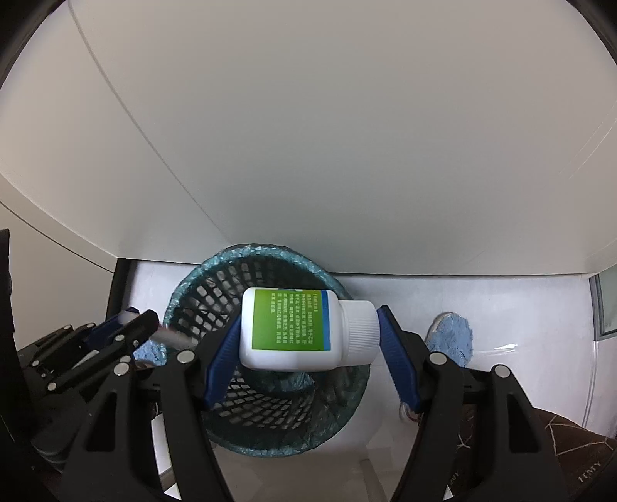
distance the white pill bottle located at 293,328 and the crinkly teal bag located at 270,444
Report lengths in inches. roughly 9.7 in
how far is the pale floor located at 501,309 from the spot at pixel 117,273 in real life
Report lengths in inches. roughly 42.3 in
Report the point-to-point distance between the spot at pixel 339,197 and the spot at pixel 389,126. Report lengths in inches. roughly 3.6 in
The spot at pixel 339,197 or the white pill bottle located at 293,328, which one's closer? the white pill bottle located at 293,328
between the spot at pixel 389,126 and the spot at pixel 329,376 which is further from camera the spot at pixel 329,376
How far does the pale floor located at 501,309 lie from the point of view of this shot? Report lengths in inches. roughly 18.8 in
